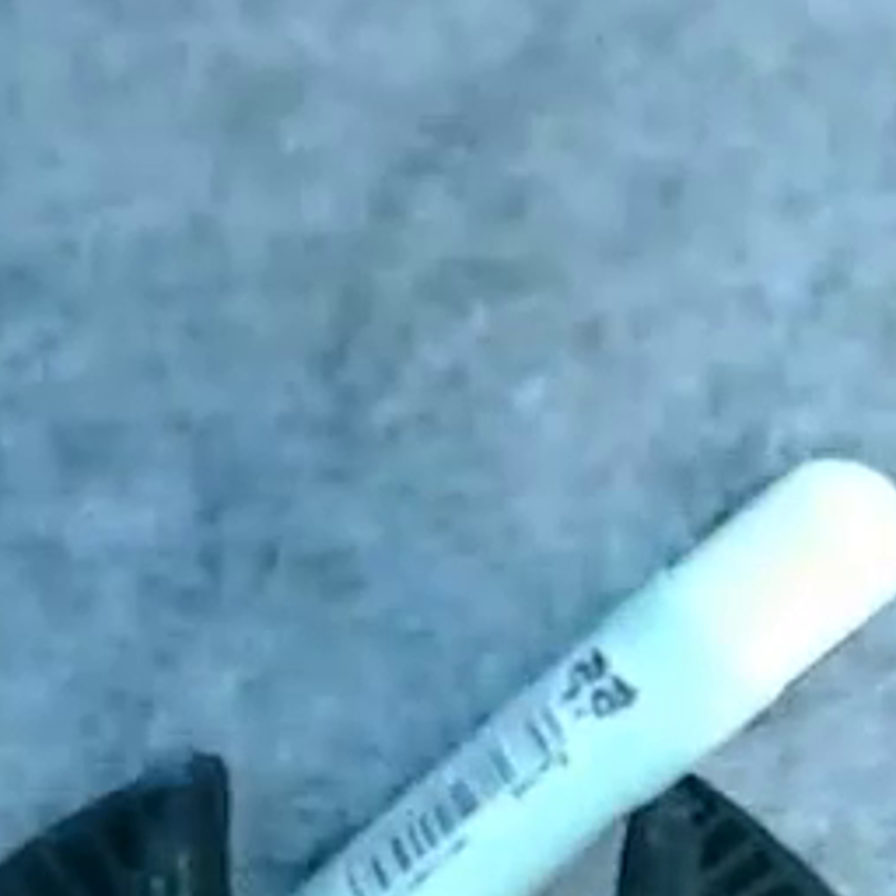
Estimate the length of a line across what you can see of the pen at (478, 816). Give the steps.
Physical size ≈ 1.4 cm
Endpoints: (437, 767), (539, 887)
Size in the image = √((539 − 437)² + (887 − 767)²) = 157 px
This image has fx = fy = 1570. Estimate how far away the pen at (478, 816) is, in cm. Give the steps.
Distance = focal length × physical size ÷ size in the image = 1570 × 1.4 ÷ 157 = 14.0 cm
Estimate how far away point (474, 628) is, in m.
0.13
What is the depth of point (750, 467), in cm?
12.2
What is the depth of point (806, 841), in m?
0.15
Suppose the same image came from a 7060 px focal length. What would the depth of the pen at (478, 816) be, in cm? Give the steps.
Distance = focal length × physical size ÷ size in the image = 7060 × 1.4 ÷ 157 = 63.0 cm
